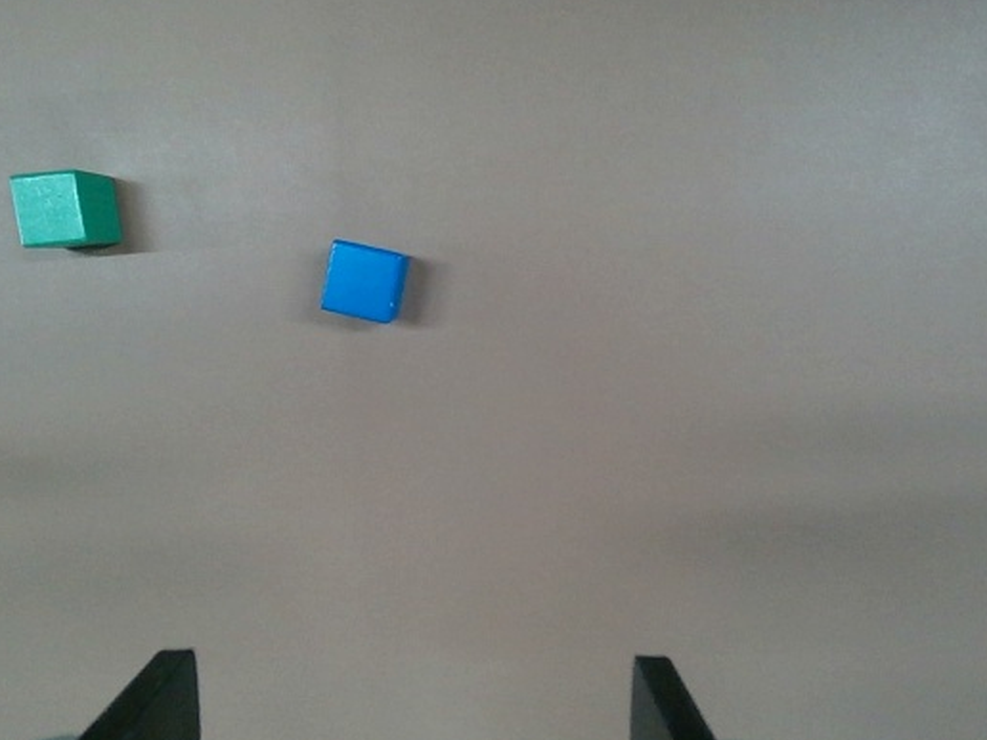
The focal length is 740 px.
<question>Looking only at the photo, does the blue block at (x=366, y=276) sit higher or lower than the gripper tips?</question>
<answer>higher</answer>
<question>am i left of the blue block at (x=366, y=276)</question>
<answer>no</answer>
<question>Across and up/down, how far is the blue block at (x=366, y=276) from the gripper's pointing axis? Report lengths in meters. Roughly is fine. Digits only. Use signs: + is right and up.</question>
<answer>(-0.06, 0.11)</answer>
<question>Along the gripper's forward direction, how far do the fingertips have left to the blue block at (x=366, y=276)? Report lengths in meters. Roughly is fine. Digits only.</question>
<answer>0.37</answer>
